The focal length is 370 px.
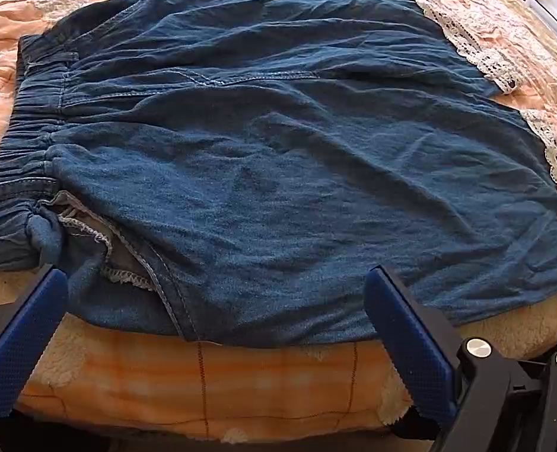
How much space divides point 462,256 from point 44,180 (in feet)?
0.777

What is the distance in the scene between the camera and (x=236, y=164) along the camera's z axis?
20.2cm

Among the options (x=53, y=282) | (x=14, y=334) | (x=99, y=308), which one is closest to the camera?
(x=14, y=334)

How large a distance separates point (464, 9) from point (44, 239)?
24.81 inches

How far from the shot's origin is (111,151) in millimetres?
183

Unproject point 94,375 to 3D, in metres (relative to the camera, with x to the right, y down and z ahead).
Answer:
(-0.084, 0.076, 0.151)

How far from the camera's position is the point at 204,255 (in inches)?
6.11

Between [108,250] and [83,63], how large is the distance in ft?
0.517

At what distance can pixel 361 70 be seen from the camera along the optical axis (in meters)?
0.264

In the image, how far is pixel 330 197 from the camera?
0.205 m

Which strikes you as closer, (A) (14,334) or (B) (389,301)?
(A) (14,334)

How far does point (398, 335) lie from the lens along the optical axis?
95 millimetres

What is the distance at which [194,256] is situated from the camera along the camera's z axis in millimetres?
151

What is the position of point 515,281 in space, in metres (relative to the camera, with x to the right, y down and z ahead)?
(0.164, 0.044, 0.211)

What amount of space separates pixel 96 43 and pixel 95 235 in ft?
0.592

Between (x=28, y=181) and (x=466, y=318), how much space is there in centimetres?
24.6

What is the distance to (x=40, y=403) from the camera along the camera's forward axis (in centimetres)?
14.6

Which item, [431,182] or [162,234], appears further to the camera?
[431,182]

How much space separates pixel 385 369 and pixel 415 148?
0.497 ft

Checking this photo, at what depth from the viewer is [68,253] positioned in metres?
0.144

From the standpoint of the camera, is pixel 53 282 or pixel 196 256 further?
pixel 196 256

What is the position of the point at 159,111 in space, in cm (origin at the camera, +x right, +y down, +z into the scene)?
(-7.1, -6.8, 20.2)

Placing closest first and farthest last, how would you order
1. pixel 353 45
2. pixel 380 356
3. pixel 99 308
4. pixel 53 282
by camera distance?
pixel 53 282 < pixel 99 308 < pixel 380 356 < pixel 353 45
